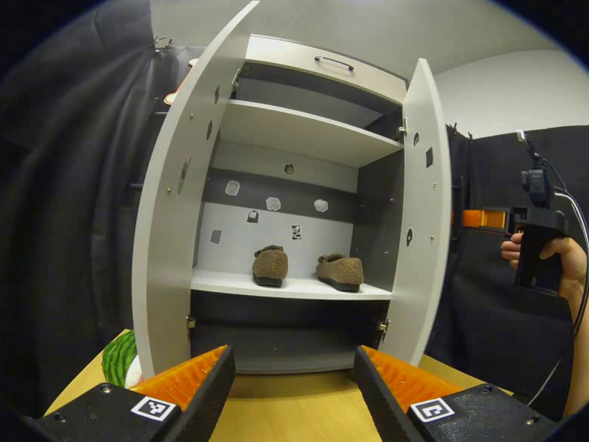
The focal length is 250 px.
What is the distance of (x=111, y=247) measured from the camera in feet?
1.999

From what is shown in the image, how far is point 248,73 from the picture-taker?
1.795ft

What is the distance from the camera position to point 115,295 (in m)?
0.617

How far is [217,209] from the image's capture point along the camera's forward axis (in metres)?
0.683

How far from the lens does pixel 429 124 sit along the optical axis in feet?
1.420

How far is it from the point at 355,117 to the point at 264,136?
0.318 metres

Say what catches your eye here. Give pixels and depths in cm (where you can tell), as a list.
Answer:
- wooden table (290, 437)
- shoe cabinet (305, 131): 59.9 cm

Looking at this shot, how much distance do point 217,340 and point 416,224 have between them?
1.816ft

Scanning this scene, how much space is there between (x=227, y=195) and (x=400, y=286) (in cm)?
53.9

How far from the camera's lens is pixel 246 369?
1.285 ft

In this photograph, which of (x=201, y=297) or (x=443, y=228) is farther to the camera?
(x=201, y=297)

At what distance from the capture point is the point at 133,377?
1.097ft

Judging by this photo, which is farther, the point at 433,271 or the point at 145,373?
the point at 433,271

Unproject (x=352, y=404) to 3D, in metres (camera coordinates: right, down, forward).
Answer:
(0.143, 0.498, 0.411)

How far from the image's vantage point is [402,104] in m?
0.599

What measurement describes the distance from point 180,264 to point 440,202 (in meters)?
0.447

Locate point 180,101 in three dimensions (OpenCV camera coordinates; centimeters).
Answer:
(-11.1, -13.7, 19.2)

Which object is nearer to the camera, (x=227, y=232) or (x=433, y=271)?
(x=433, y=271)
